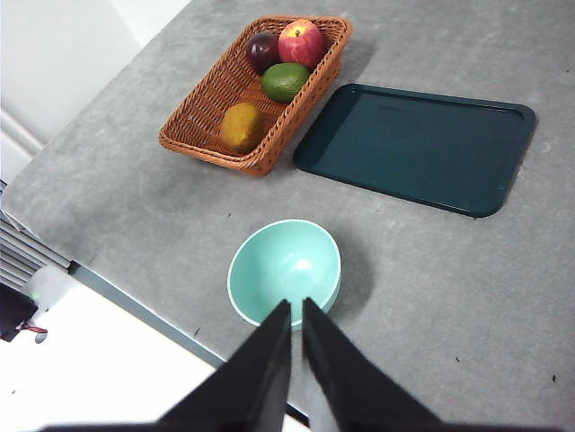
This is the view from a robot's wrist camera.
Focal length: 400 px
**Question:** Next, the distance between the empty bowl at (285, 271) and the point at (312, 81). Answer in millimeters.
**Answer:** 260 millimeters

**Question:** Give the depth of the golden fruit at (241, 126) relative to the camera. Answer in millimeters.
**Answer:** 547 millimeters

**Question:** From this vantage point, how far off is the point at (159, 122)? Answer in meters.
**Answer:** 0.708 meters

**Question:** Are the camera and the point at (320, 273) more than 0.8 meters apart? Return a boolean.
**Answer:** false

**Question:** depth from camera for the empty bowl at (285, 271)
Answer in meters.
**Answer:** 0.459 meters

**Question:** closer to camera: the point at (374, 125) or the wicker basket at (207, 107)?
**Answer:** the point at (374, 125)

